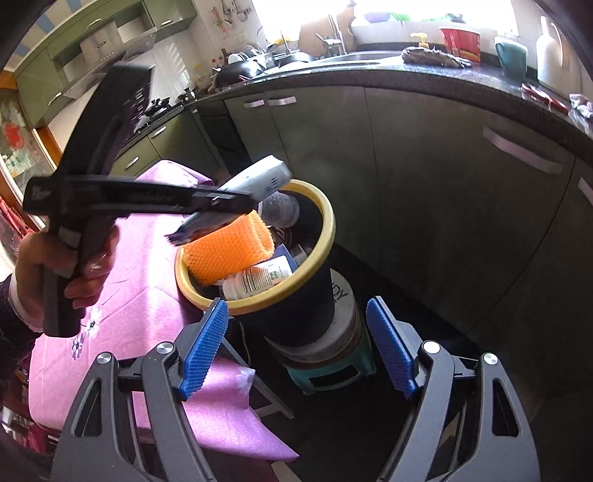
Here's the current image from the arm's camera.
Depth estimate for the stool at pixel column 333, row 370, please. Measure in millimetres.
527

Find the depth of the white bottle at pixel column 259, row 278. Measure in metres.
0.268

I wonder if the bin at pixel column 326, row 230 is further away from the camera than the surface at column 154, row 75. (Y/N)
N

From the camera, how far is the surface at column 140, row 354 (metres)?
0.173

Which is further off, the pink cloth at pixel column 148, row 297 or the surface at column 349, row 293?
surface at column 349, row 293

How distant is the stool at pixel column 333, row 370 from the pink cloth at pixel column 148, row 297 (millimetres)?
489

